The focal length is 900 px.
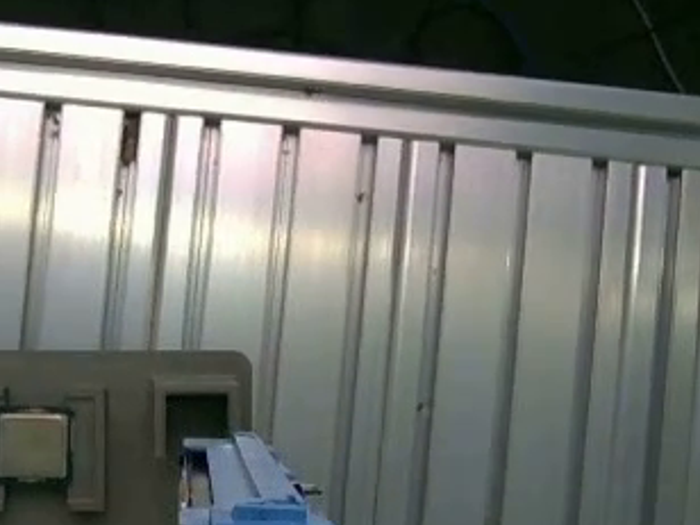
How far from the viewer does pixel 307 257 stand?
1.500 ft

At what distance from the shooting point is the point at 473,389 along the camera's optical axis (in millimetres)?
468

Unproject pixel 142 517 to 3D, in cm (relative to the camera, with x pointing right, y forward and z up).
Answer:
(-10.0, 41.9, -12.3)

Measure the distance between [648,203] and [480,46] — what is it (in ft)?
3.093

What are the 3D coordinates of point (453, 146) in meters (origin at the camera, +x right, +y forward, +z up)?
(0.051, 0.481, 0.059)

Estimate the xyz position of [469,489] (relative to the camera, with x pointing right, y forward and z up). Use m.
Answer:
(0.059, 0.463, -0.115)

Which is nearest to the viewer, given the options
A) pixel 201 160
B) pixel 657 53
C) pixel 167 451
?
pixel 167 451

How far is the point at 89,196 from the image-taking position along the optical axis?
0.437 m

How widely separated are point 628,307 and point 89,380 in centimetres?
27.6

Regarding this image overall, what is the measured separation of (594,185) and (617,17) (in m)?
1.038

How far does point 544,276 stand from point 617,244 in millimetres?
42

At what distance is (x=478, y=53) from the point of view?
54.79 inches

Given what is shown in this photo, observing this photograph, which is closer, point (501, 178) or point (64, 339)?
point (64, 339)

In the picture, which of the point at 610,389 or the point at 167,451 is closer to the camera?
the point at 167,451

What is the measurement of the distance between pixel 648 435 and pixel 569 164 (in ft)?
0.472

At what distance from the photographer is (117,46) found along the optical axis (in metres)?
0.445

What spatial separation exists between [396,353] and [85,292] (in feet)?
0.521

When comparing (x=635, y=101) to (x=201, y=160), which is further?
(x=635, y=101)

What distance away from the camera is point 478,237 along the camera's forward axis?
0.476 metres

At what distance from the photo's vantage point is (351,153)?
466 mm

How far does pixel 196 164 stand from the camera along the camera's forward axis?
17.70 inches

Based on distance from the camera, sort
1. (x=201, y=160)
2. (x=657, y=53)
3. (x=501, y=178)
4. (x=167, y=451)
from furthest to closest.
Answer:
1. (x=657, y=53)
2. (x=501, y=178)
3. (x=201, y=160)
4. (x=167, y=451)

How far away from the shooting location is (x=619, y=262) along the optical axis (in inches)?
19.28
